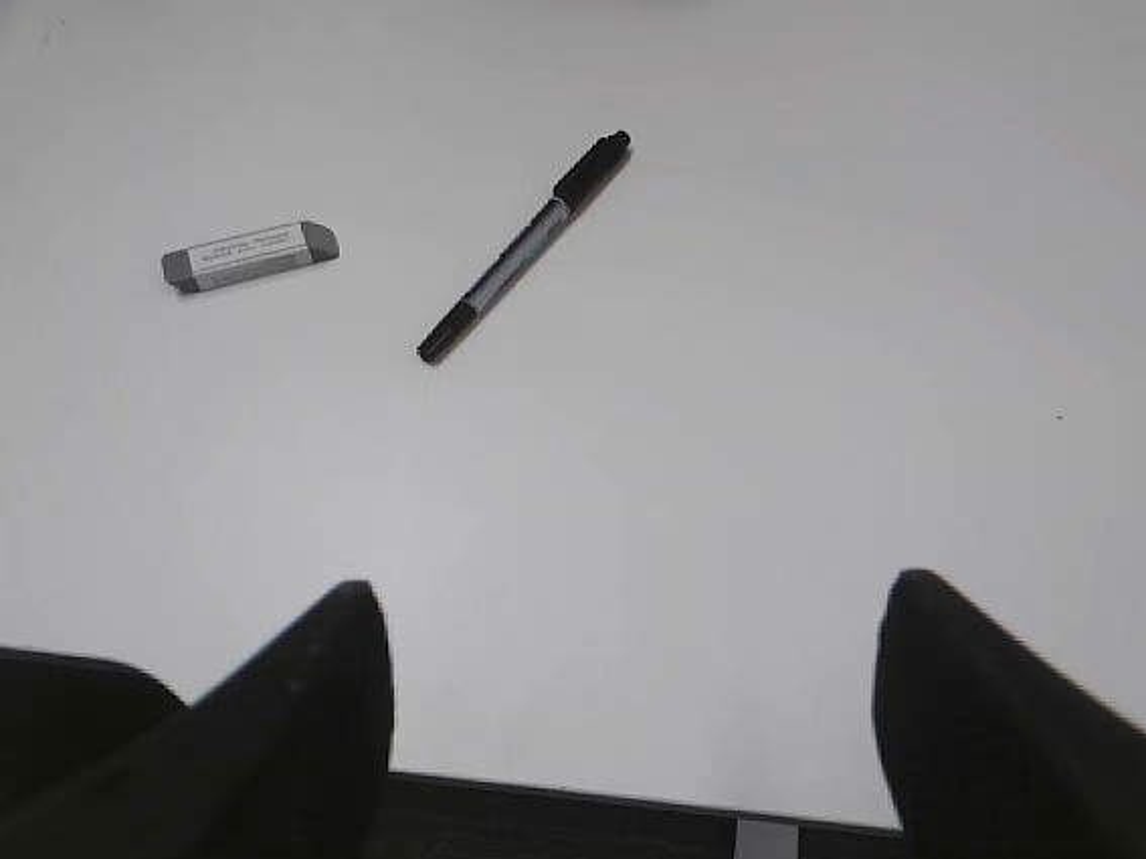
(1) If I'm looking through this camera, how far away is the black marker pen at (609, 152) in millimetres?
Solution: About 423 mm.
